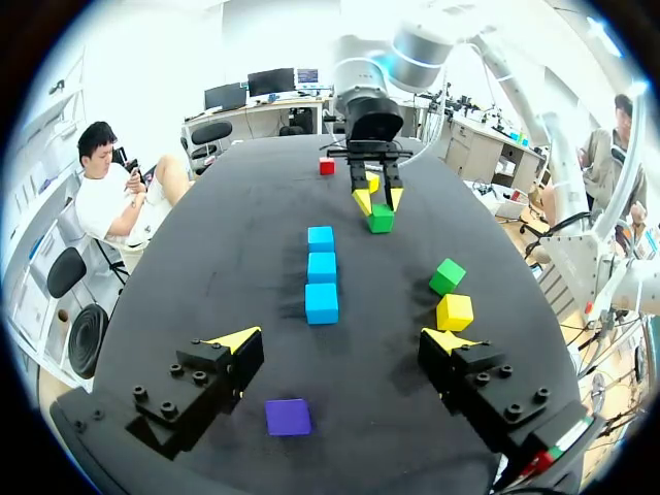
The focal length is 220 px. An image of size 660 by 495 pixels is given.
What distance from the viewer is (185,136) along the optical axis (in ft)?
6.217

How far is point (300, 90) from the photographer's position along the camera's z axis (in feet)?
7.270

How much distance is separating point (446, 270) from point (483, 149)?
195.7cm

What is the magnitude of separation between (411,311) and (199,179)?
22.07 inches

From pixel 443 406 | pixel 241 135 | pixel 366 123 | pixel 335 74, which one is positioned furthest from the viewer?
pixel 241 135

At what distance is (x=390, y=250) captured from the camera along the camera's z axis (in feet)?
0.968

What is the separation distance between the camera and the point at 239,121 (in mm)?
2287

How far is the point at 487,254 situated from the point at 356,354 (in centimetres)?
26.4

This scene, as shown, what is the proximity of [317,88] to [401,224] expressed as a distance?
2.803 m

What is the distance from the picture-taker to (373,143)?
0.294 m

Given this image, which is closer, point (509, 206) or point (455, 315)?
point (455, 315)

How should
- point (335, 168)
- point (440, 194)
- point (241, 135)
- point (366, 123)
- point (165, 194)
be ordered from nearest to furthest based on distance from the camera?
point (366, 123)
point (440, 194)
point (335, 168)
point (165, 194)
point (241, 135)

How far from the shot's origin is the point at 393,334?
0.686ft

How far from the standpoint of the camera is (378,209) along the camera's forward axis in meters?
0.306

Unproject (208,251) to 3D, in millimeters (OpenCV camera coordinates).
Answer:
(-196, -2, 283)

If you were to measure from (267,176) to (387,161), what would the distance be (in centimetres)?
27.2

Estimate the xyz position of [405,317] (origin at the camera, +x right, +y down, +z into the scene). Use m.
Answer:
(0.072, 0.071, 0.224)

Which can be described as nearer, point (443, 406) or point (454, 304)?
point (443, 406)

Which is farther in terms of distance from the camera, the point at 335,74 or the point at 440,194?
the point at 440,194

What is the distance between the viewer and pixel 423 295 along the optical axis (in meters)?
0.244

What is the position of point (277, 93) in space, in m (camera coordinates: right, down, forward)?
(-0.805, -2.060, 2.179)

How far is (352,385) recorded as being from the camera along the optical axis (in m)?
0.172

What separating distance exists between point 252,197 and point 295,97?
2.520m
